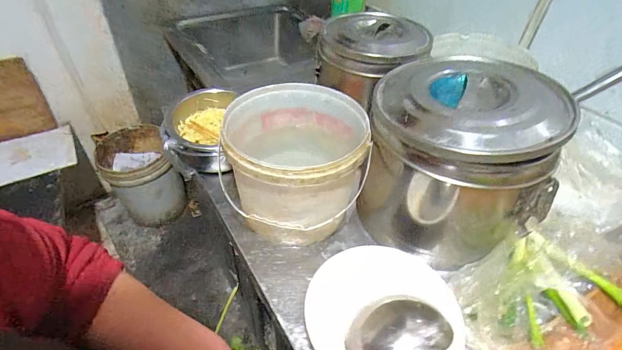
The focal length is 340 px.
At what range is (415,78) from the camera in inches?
20.90

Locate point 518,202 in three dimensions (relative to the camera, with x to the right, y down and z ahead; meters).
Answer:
(0.292, 0.039, 0.481)

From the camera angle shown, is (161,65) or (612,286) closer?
(612,286)

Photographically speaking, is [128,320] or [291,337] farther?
[291,337]

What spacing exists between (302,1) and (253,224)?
115.8 cm

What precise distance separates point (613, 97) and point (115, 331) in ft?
3.049

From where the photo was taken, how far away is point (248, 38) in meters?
1.392

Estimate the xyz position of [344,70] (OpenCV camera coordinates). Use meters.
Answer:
(0.064, -0.197, 0.644)

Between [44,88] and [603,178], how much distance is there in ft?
5.586

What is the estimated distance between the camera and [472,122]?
1.426ft

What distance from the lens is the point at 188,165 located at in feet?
2.228

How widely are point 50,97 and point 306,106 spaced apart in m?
1.225

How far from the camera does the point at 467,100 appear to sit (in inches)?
18.45

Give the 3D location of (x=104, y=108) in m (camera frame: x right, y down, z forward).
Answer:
(-0.829, -0.267, 1.371)

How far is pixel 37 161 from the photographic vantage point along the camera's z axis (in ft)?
3.827

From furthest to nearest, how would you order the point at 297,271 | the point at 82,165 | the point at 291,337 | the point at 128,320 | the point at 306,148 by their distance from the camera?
the point at 82,165
the point at 306,148
the point at 297,271
the point at 291,337
the point at 128,320

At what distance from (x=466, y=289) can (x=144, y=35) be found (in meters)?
1.294

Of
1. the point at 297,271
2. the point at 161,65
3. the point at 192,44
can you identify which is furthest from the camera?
the point at 161,65

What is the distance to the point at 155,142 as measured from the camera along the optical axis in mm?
1443

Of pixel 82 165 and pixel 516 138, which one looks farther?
pixel 82 165

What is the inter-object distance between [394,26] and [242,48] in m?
0.905

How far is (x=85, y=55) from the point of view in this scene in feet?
4.145

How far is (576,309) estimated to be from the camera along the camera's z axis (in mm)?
474
